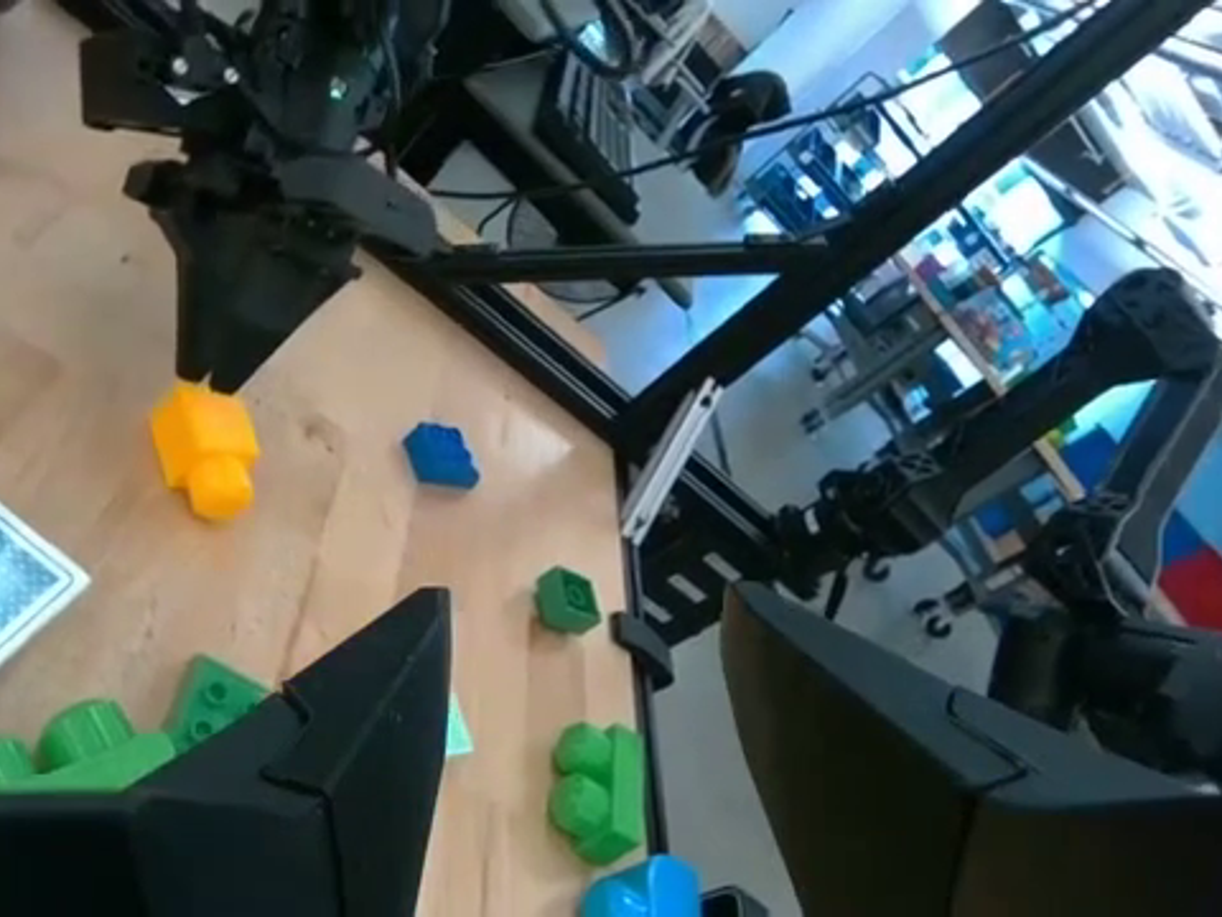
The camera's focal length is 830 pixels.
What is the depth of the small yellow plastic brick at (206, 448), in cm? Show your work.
Physical size: about 6.1 cm
Edge pixels: (191, 384), (224, 518)
Size in the image = sqrt((224 - 191)^2 + (518 - 384)^2) = 138 px
Depth = focal length * physical size / size in the image = 830 * 6.1 / 138 = 36.7 cm
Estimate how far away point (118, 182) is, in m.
0.46
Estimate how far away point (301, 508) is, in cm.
41.6
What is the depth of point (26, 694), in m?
0.27
